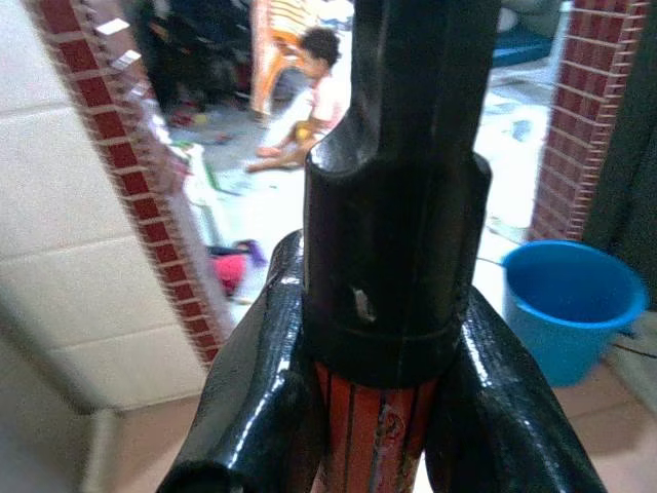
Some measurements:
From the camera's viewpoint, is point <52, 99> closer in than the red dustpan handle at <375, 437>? no
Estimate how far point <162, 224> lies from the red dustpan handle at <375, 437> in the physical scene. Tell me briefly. ~77.3 cm
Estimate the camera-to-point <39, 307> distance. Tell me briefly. It's roughly 84.5 cm from the lens.
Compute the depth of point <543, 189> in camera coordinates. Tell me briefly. Maybe 110.6 cm.
